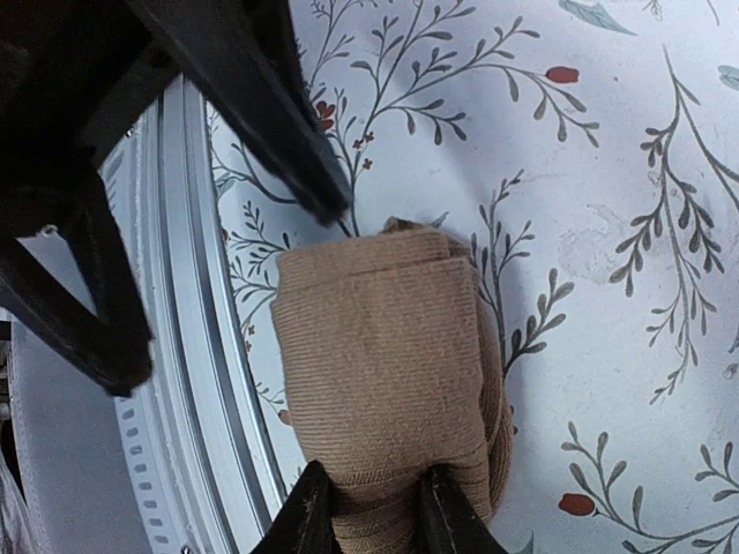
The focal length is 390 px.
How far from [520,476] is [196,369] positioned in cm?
14.3

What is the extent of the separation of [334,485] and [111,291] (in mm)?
73

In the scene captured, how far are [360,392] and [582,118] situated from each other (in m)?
0.102

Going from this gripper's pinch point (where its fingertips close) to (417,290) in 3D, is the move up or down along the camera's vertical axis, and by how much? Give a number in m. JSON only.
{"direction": "up", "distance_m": 0.049}

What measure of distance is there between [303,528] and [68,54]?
11.7cm

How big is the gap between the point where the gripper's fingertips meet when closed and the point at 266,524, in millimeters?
81

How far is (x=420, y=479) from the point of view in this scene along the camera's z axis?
0.263ft

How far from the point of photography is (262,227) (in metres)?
0.159

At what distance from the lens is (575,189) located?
0.103 meters

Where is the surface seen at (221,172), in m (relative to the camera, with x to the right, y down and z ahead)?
(-0.074, -0.050, 0.180)

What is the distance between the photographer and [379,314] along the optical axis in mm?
84

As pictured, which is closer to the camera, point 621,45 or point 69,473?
point 621,45

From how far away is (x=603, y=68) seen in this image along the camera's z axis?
101mm

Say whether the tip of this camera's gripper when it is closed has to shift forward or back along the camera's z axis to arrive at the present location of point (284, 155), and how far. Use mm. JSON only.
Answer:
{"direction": "back", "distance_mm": 36}

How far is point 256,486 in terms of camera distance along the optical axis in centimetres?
14.3

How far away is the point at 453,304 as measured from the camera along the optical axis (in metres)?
0.086

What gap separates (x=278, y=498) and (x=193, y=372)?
0.235ft

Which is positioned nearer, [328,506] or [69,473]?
[328,506]

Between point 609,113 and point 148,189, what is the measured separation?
243mm

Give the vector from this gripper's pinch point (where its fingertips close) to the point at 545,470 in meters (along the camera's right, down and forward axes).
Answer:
(0.048, 0.003, 0.001)

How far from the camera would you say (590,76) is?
0.103m

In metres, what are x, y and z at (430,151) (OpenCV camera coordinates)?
(0.020, -0.041, 0.127)

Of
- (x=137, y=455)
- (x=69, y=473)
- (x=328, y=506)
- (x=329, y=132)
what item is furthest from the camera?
(x=69, y=473)

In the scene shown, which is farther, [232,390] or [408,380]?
[232,390]

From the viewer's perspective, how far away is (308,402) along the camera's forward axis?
0.282 ft

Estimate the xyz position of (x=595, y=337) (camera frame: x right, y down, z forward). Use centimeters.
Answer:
(6.1, 1.7, 9.5)

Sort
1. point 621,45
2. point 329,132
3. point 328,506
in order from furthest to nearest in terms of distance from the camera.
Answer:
point 329,132 > point 621,45 > point 328,506
